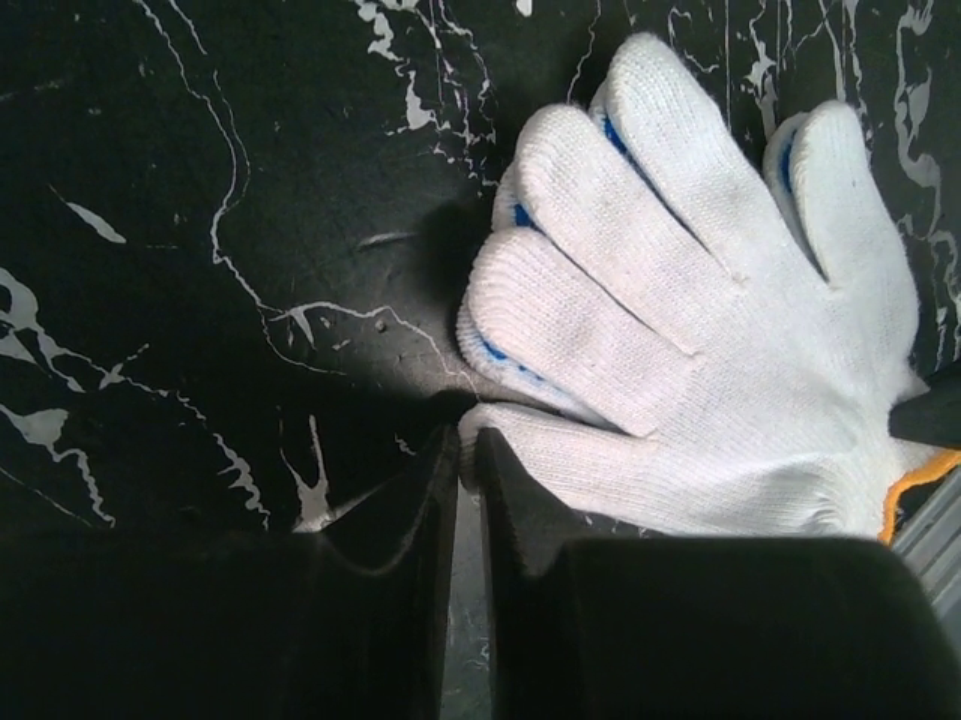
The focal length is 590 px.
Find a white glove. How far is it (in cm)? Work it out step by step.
Location: (701, 314)
Edge pixels: (649, 527), (778, 130)
Size in the image = √((778 − 649)² + (527 − 130)²) = 417 px
True size ≈ 12.8 cm
Distance from the camera = focal length × true size ÷ size in the image = 590 × 12.8 ÷ 417 = 18.1 cm
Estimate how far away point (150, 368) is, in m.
0.12
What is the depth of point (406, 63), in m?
0.12
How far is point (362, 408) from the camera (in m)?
0.14
